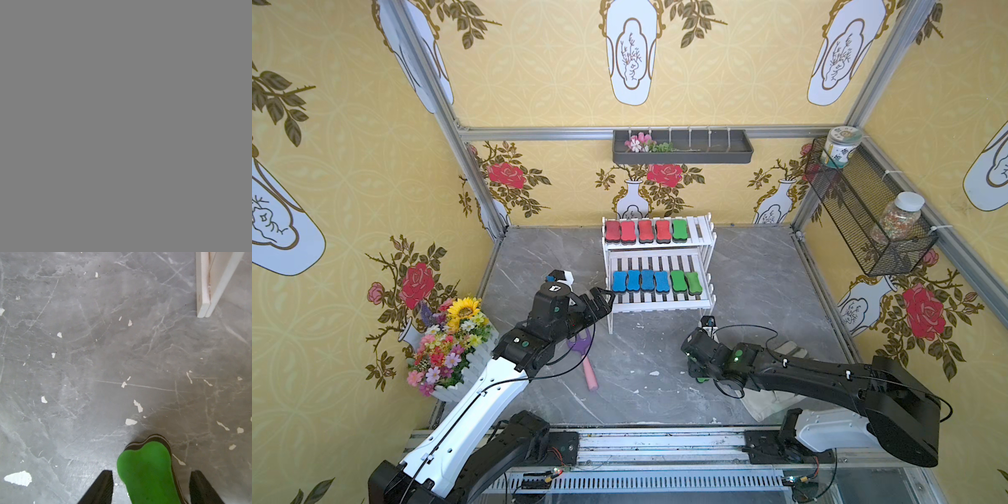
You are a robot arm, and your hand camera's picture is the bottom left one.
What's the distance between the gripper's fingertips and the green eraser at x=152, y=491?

0.9 in

